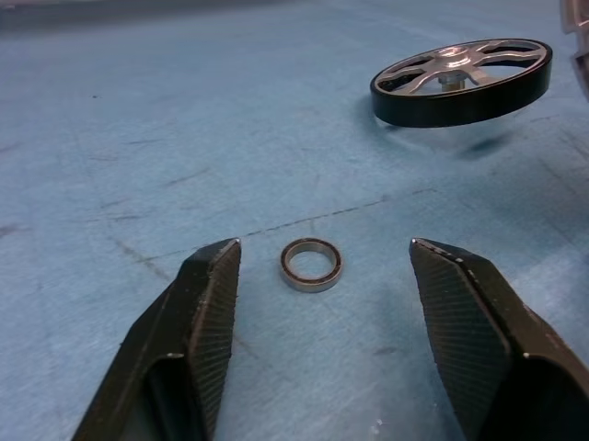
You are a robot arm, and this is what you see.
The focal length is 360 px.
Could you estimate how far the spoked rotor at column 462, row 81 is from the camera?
Maybe 17.5 cm.
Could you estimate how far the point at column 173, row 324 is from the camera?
Maybe 6.7 cm.
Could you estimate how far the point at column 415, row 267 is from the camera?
Maybe 11.2 cm.
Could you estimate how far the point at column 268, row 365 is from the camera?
Maybe 9.4 cm.
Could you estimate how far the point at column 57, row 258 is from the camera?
Maybe 12.4 cm.
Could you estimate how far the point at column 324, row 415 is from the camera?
Maybe 8.5 cm.
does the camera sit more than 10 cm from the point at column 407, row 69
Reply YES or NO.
YES
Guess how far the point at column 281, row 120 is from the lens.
It's 19.6 cm away.
